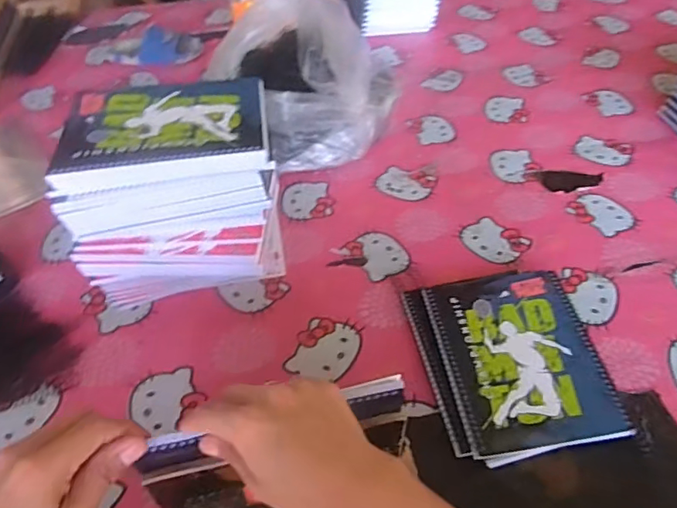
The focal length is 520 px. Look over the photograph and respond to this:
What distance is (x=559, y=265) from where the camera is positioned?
2.123 ft

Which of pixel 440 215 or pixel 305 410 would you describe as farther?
pixel 440 215

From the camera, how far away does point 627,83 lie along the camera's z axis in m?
0.94

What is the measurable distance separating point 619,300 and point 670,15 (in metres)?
0.84

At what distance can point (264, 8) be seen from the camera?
0.81m

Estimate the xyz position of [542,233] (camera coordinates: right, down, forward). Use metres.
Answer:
(0.272, -0.027, 0.686)

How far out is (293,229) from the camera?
0.70 m

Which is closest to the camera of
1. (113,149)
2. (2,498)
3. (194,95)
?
(2,498)

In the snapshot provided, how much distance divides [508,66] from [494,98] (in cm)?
12.5

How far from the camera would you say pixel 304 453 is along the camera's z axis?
0.31m

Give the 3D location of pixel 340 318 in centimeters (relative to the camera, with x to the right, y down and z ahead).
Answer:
(0.3, 7.5, 60.6)

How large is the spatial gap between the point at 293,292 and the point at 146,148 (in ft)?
0.77

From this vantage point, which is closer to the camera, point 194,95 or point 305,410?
point 305,410

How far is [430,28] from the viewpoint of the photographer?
109.2 centimetres

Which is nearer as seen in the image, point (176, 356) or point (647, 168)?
point (176, 356)

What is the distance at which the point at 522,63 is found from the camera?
3.291ft

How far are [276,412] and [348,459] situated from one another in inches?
2.07

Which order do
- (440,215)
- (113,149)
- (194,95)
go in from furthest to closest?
(440,215), (194,95), (113,149)

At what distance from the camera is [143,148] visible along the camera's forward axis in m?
0.50

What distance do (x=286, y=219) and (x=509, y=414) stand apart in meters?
0.38

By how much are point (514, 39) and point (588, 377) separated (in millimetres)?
810

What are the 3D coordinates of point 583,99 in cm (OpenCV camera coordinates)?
(43.5, -27.3, 90.7)

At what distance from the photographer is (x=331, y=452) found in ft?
1.02
